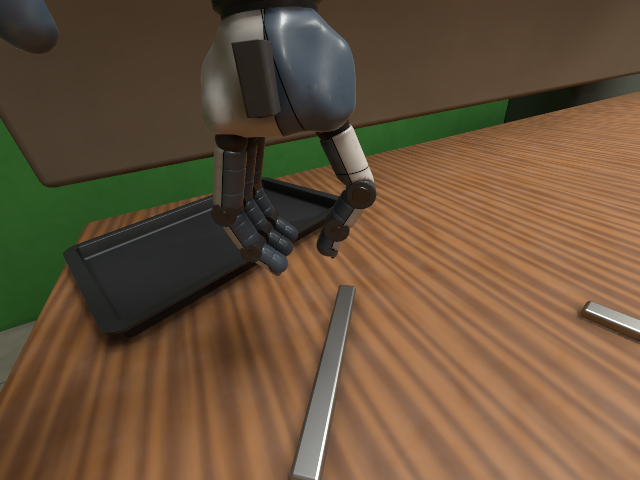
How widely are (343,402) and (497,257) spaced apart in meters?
0.319

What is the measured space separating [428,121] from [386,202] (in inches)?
83.83

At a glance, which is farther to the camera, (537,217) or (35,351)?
(537,217)

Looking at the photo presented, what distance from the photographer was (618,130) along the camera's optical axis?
0.958 meters

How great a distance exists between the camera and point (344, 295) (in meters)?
0.368

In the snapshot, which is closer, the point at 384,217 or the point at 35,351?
the point at 35,351

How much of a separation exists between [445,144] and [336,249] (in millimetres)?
946

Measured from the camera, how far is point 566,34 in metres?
1.144

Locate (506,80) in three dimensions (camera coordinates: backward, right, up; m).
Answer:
(-1.102, 0.720, 0.616)

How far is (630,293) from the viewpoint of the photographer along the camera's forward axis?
1.129 feet

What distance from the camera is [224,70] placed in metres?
0.151

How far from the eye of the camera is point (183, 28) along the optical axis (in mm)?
609

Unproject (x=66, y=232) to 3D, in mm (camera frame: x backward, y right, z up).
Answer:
(-1578, -1401, 41)

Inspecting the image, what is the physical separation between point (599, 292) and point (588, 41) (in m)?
1.501

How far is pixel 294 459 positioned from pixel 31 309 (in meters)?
2.209

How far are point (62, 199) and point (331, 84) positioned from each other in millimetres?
1929

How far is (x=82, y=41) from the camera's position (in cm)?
55.0

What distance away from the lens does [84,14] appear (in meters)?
0.536

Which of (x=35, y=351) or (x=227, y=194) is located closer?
(x=227, y=194)

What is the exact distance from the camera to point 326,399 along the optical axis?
0.835 feet

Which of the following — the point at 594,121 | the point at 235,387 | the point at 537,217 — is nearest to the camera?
the point at 235,387

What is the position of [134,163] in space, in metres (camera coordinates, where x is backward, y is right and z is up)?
(-0.671, -0.436, 0.180)

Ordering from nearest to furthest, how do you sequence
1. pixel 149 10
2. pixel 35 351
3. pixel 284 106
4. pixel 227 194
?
pixel 284 106 → pixel 227 194 → pixel 35 351 → pixel 149 10
